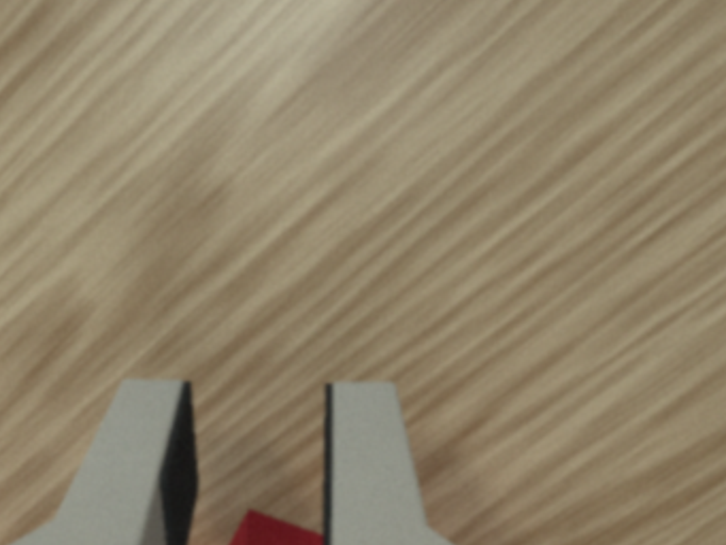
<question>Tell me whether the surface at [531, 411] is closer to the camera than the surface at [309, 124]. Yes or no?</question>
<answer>no</answer>
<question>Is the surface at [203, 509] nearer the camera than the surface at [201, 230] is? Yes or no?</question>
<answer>no</answer>
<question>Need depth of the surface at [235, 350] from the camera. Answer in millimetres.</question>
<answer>approx. 135 mm</answer>
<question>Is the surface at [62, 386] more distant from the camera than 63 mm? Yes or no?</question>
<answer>yes</answer>
